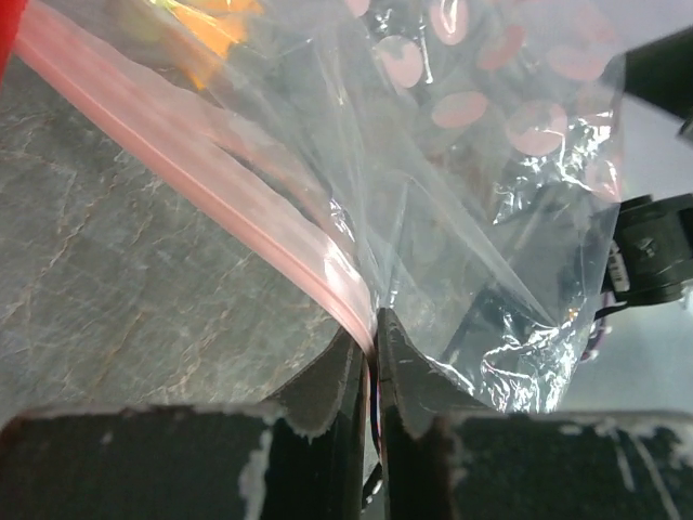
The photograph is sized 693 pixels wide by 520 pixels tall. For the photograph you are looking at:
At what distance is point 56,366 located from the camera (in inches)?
9.03

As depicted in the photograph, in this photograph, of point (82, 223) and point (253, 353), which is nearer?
point (82, 223)

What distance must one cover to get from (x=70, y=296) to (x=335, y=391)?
8.10 inches

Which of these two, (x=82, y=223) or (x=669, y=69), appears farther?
(x=82, y=223)

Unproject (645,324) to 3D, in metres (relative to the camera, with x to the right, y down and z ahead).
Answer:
(0.388, 0.084, 0.578)

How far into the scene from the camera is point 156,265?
26.7cm

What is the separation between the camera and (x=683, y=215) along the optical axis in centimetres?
34.5

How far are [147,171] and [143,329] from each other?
9.2 cm

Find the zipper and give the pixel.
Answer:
(182, 163)

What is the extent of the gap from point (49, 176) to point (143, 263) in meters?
0.063

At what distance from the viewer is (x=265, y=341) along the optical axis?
0.290 m

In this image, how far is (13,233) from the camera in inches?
9.22

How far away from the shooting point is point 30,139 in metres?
0.250

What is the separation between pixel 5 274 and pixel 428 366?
0.724 feet

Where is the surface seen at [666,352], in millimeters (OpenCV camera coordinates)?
(426, 123, 591)

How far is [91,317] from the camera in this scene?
0.243m

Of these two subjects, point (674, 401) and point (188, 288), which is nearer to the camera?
point (188, 288)

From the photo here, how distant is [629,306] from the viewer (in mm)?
384
